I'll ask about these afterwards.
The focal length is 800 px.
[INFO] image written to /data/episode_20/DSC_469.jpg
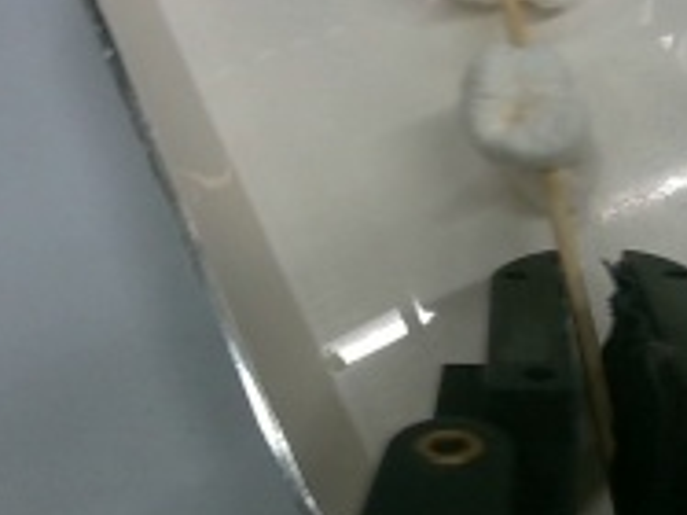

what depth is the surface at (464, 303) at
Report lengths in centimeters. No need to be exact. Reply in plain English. Somewhere near 12 cm.
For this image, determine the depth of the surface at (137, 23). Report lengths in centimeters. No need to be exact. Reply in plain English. Depth: 14 cm.
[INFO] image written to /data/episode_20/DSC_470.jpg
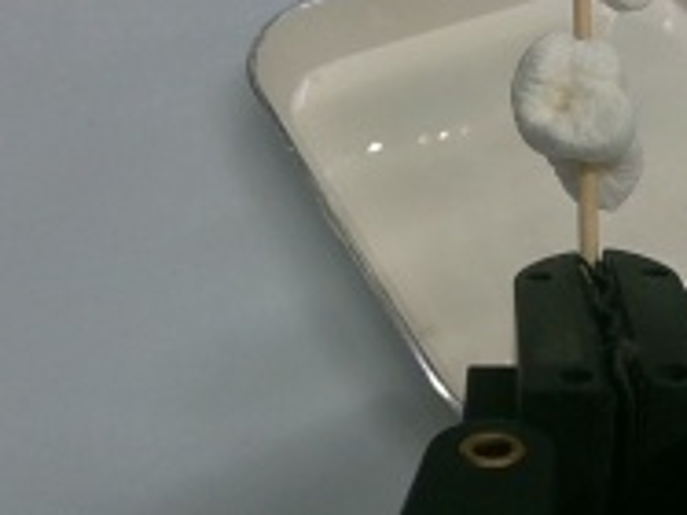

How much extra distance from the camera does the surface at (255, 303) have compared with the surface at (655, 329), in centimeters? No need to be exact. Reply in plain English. Roughly 11 cm.
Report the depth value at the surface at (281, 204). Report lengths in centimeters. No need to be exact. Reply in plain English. 21 cm, roughly.
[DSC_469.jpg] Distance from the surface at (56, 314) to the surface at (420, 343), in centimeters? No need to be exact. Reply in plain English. About 5 cm apart.
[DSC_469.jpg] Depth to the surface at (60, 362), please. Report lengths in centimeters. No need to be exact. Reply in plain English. Depth: 13 cm.
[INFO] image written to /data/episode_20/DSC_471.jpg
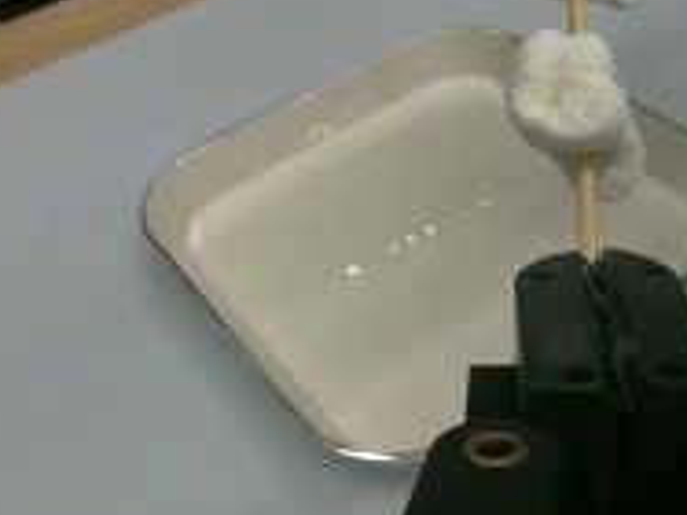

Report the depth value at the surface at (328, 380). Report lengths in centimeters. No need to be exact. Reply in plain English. 23 cm from the camera.
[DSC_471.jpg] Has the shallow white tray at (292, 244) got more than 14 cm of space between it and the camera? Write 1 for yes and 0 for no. 1
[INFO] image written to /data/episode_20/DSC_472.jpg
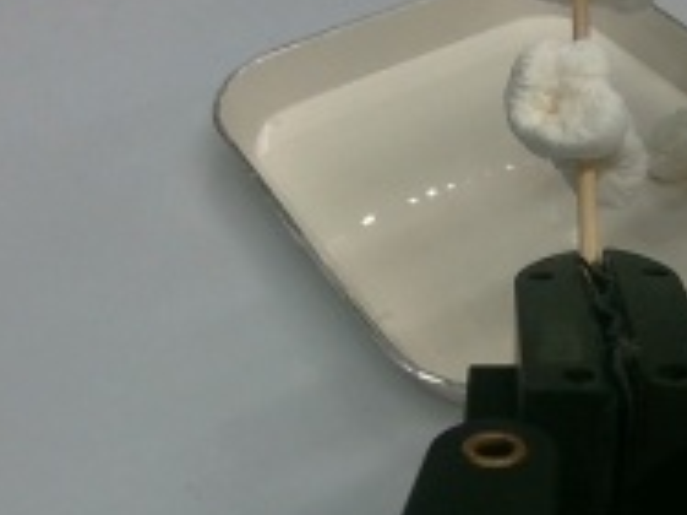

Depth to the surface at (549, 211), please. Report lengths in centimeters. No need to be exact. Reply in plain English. Looks like 23 cm.
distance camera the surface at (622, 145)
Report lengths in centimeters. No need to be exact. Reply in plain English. That's 10 cm.
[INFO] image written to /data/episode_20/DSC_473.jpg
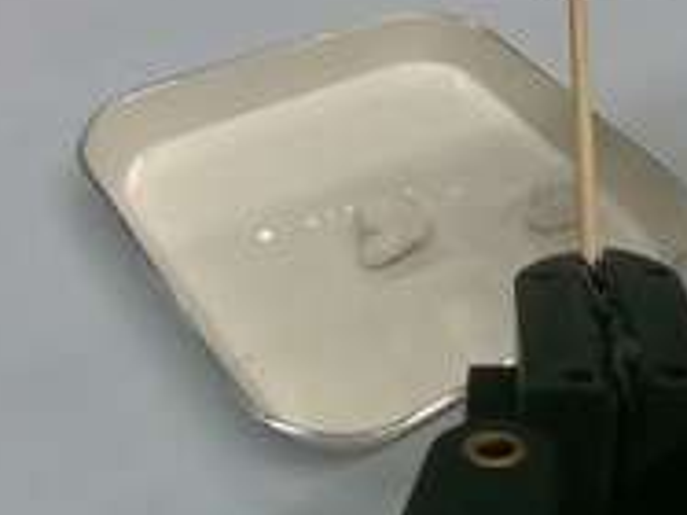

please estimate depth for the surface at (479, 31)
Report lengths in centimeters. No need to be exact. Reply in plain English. The depth is 30 cm.
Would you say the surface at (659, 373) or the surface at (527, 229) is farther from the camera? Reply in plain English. It would be the surface at (527, 229).
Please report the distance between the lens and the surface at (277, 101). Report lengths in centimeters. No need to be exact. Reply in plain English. It's roughly 30 cm from the lens.
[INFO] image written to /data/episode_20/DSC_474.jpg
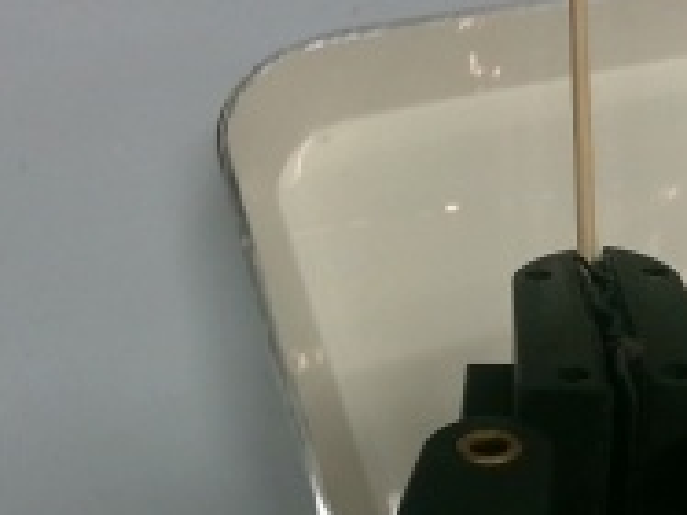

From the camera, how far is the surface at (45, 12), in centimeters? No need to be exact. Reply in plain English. Roughly 22 cm.
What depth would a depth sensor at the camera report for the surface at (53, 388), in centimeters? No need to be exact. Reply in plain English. The surface at (53, 388) sits about 15 cm away.
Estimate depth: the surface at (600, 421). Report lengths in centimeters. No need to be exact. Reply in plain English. Its depth is about 7 cm.
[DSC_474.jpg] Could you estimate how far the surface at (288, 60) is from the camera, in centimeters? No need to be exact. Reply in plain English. Its depth is about 17 cm.
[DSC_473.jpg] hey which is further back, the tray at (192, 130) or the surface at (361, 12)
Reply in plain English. the surface at (361, 12)
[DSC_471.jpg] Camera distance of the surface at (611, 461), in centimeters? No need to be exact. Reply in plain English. About 7 cm from the camera.
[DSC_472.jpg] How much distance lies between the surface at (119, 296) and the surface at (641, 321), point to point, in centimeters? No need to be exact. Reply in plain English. Best guess: 18 cm.
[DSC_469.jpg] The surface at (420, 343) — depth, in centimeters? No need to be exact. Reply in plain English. 12 cm.
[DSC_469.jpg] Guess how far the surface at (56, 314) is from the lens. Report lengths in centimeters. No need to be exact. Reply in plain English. It's roughly 13 cm from the lens.
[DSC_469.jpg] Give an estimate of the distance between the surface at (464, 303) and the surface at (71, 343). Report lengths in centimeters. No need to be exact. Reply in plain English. Best guess: 6 cm.
